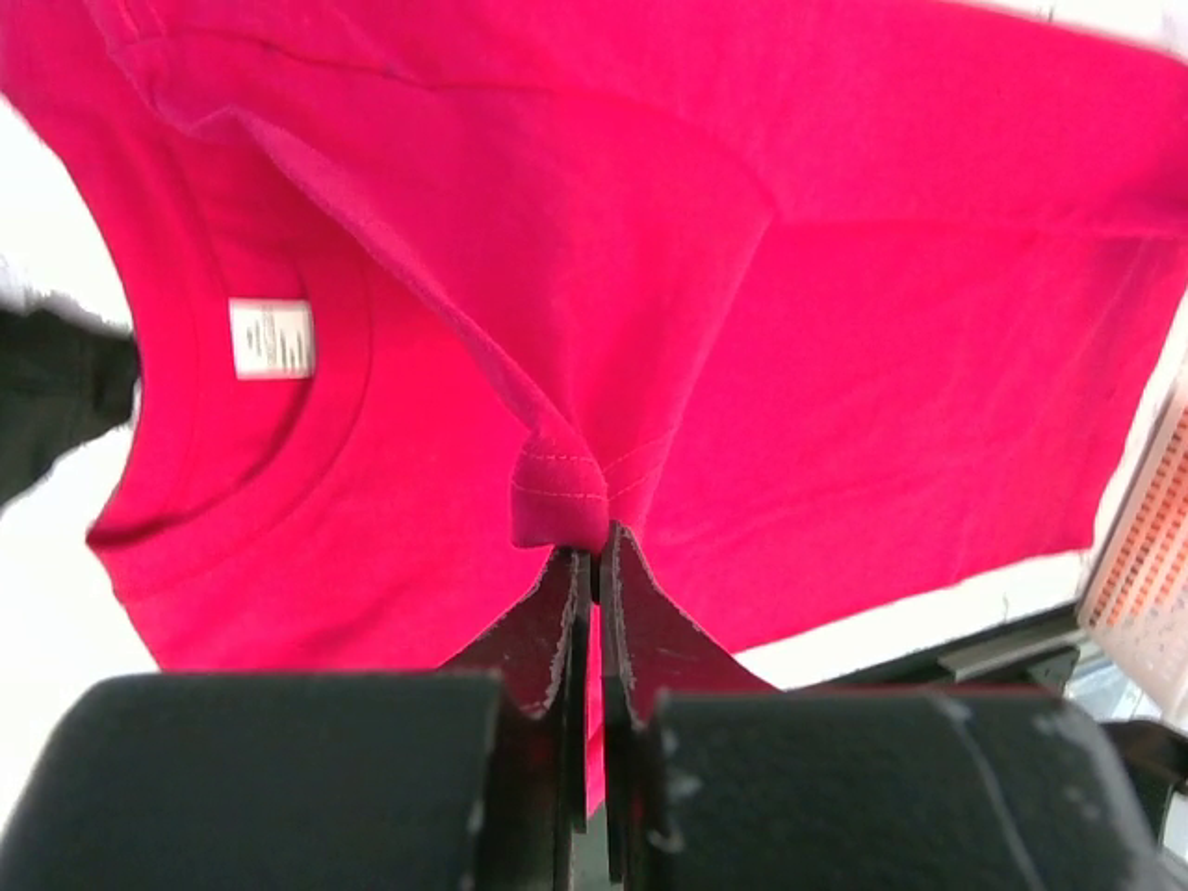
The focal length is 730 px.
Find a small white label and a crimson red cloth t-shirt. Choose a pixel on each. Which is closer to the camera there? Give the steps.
Small white label: at (270, 329), depth ≈ 25.3 cm
Crimson red cloth t-shirt: at (793, 288), depth ≈ 35.4 cm
Compare the depths: 25.3 < 35.4
Closer: small white label
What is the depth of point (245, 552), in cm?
27.6
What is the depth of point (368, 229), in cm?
22.8
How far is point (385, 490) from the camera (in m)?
0.296
